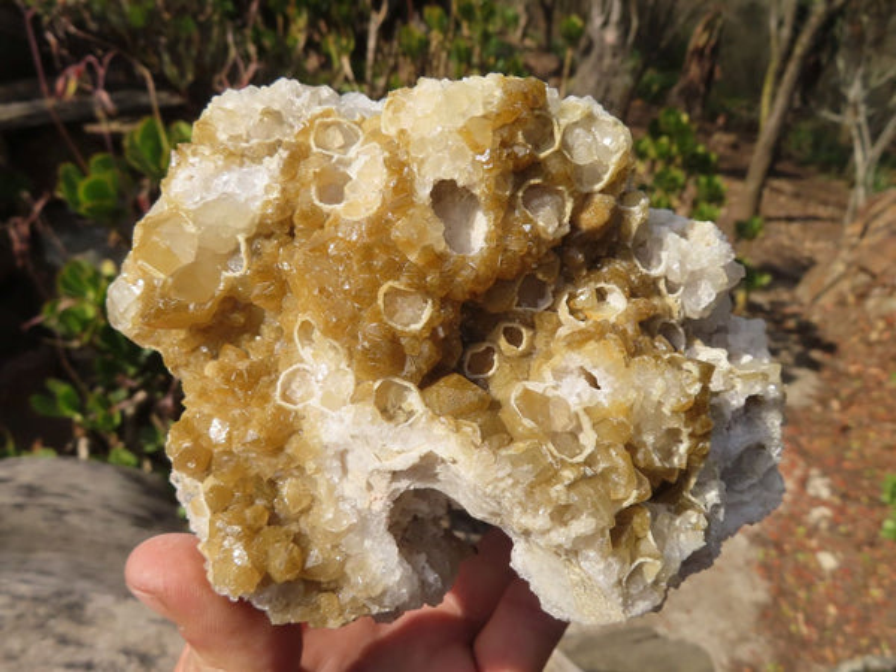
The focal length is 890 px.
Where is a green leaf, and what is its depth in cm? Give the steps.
Position in the image: (147, 150)
Edges: (141, 121), (154, 179)
Size in the image = √((154 − 141)² + (179 − 121)²) = 59 px
Actual size ≈ 4.0 cm
Distance = focal length × actual size ÷ size in the image = 890 × 4.0 ÷ 59 = 60.3 cm
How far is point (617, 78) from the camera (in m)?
0.799
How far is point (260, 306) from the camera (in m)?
0.366
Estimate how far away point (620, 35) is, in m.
0.769
